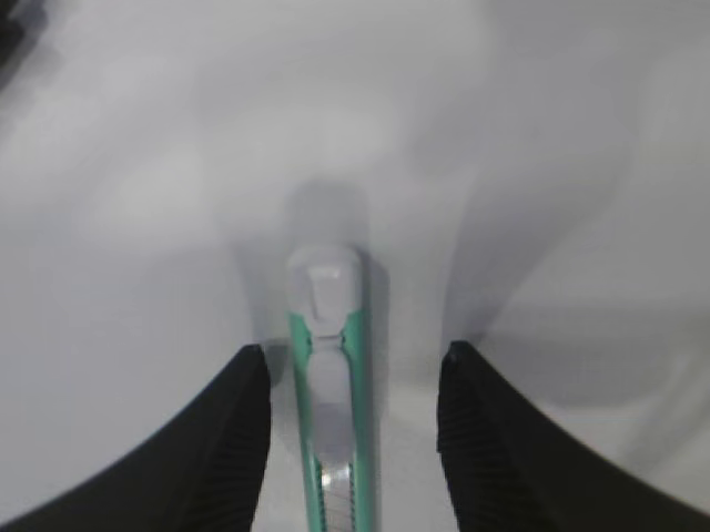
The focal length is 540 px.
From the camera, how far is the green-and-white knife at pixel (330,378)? 0.113 meters
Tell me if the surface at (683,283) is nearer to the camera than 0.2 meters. yes
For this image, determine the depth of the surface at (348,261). 0.110 meters
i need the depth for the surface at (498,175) 0.115 meters
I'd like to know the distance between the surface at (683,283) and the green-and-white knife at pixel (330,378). 0.082 meters
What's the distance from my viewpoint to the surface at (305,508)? 0.136 meters
